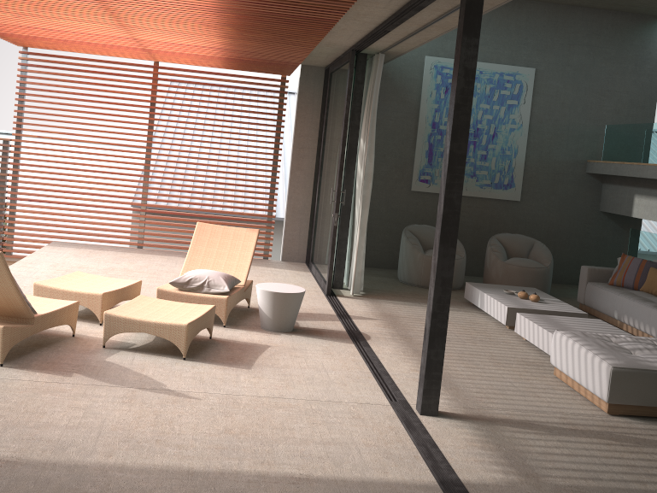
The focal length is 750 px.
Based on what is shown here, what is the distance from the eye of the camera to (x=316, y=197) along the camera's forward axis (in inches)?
427

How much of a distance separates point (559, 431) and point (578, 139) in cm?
755

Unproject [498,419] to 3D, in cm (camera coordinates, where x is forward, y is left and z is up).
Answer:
(532, -116, -118)

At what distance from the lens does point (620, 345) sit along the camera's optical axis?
6.24m

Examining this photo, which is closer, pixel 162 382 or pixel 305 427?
pixel 305 427

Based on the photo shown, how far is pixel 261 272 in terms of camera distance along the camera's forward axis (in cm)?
1024

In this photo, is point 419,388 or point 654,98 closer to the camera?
point 419,388

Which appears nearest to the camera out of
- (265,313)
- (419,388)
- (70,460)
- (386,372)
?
(70,460)

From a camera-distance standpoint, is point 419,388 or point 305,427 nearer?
point 305,427

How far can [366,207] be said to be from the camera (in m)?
9.14

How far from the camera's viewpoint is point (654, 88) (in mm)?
11822

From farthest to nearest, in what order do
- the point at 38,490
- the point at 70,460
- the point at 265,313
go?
the point at 265,313, the point at 70,460, the point at 38,490

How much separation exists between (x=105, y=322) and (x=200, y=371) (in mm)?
902

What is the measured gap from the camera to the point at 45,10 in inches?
273

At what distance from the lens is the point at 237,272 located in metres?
7.74

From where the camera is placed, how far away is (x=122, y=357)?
229 inches

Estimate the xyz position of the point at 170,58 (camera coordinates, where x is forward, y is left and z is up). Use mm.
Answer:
(10230, 2192, 2603)

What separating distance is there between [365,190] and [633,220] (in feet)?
17.3

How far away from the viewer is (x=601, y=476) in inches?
179

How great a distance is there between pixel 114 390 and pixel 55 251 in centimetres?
562

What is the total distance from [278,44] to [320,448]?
15.0 ft

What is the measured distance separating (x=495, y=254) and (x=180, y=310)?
550cm

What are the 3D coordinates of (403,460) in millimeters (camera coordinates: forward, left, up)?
(4492, -431, -1226)
